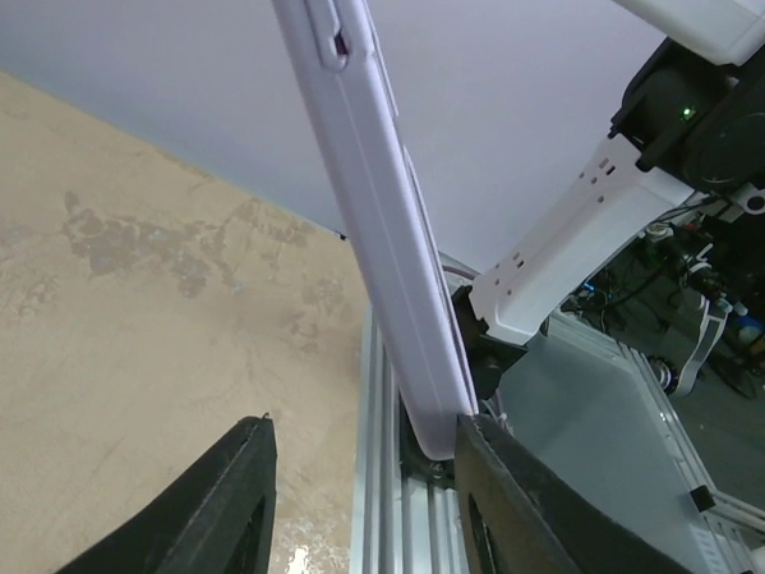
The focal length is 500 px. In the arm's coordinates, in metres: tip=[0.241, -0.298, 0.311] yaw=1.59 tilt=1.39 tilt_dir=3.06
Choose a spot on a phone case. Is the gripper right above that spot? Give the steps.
Phone case: at (376, 203)
Going straight down, the gripper lands at: (364, 445)
Offset right in the picture ≈ -0.020 m, ignoring height (the point only appears right of the landing spot because of the viewpoint)
Offset up in the picture ≈ 0.012 m
Picture right, in the arm's axes = (cos(yaw), sin(yaw)) = (cos(1.59), sin(1.59)) = (-0.019, 1.000)
Picture up, in the arm's axes = (-sin(yaw), cos(yaw)) = (-1.000, -0.019)
Move = offset right × picture right + offset up × picture up = -0.020 × (-0.019, 1.000) + 0.012 × (-1.000, -0.019) = (-0.012, -0.020) m
Target = tip + move = (0.241, -0.298) + (-0.012, -0.020) = (0.229, -0.318) m
Distance to move = √((-0.012)² + (-0.020)²) = 0.023 m
Lined up (within 0.02 m)? 0.023 ≥ 0.02, so no
